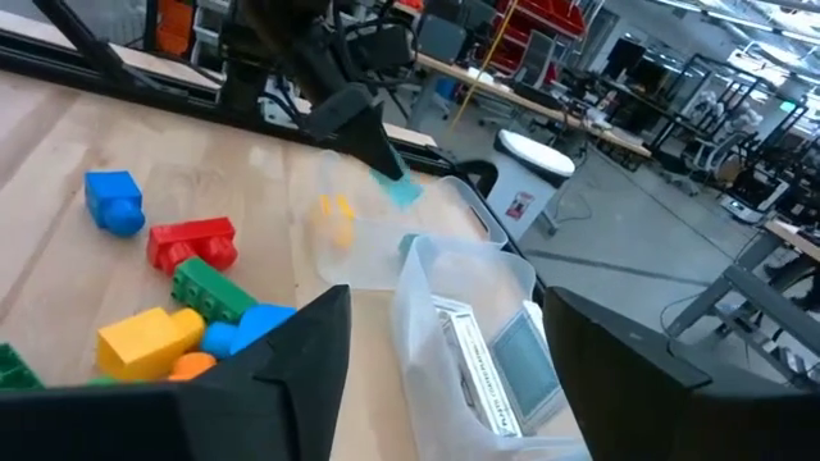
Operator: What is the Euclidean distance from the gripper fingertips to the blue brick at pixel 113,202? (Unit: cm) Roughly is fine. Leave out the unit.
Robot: 35
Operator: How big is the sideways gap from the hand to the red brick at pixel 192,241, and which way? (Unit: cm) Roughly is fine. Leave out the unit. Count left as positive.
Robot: 19
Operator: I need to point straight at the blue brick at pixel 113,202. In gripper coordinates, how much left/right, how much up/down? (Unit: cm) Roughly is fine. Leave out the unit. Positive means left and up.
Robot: [26, -4]
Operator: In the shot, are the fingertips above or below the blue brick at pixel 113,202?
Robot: below
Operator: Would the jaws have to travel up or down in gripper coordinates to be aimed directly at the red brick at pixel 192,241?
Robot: down
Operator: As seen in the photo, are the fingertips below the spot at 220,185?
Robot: yes
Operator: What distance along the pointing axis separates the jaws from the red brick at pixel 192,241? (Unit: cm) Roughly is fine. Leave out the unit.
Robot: 22
